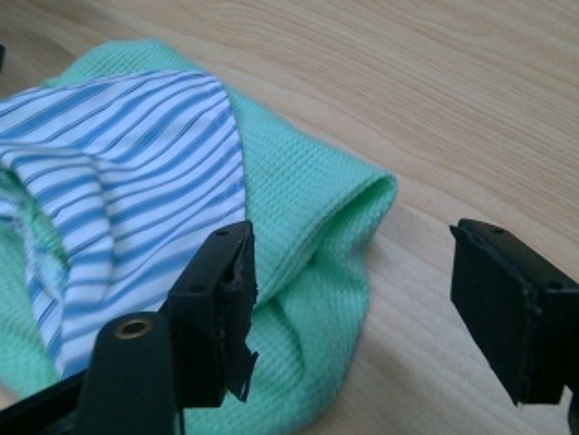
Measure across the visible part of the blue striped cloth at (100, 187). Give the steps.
Physical size ≈ 8.4 cm
Edges: (21, 235), (230, 110)
Size in pixels = √((230 − 21)² + (235 − 110)²) = 244 px
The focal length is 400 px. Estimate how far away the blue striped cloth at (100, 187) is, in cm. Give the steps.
Distance = focal length × physical size ÷ size in pixels = 400 × 8.4 ÷ 244 = 13.8 cm
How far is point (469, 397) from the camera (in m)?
0.126
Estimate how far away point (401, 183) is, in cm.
16.9
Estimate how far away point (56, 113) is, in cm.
15.6
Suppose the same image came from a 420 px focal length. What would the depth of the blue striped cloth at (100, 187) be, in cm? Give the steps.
Distance = focal length × physical size ÷ size in pixels = 420 × 8.4 ÷ 244 = 14.5 cm
